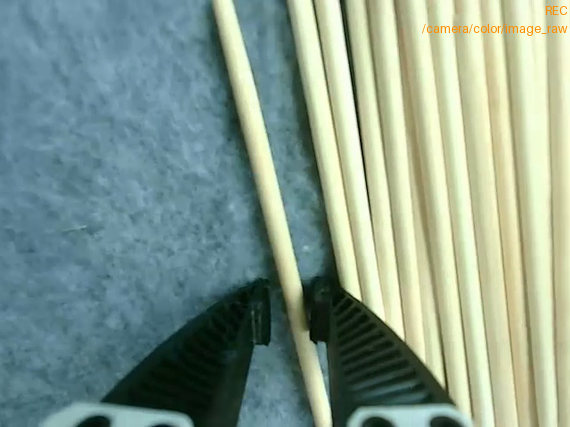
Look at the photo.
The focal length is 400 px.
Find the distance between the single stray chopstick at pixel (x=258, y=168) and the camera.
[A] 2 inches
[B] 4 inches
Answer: [B]
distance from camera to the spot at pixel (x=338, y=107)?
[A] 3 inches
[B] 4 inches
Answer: [B]
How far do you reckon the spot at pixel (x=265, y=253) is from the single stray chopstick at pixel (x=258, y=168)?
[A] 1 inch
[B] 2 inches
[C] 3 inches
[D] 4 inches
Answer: [A]
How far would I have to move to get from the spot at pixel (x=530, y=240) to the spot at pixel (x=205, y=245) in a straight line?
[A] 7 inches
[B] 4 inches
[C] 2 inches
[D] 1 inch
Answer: [B]
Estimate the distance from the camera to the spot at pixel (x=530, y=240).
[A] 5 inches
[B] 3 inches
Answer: [A]
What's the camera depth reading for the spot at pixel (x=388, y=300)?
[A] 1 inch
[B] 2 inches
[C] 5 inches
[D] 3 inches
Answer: [C]
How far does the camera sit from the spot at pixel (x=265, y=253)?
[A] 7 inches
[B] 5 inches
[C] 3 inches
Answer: [B]
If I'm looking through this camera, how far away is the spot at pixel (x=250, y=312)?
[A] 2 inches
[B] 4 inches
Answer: [B]
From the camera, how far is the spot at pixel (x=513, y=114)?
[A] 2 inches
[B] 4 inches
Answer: [B]
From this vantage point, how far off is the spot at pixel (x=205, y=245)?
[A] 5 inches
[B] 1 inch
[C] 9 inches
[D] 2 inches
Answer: [A]
